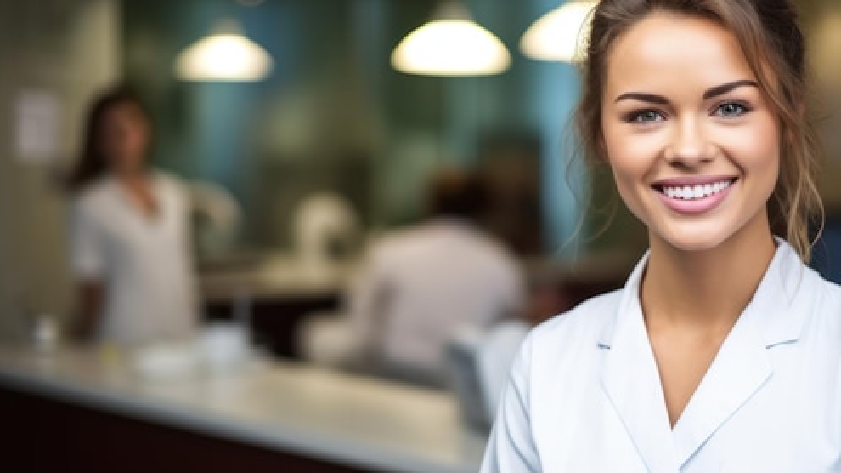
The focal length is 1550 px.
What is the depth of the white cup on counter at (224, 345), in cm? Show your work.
Endpoints: (197, 344), (252, 344)
Actual size ~ 15.8 cm
Size in the image = 252 - 197 = 55 px
Depth = focal length * actual size / size in the image = 1550 * 15.8 / 55 = 445.3 cm
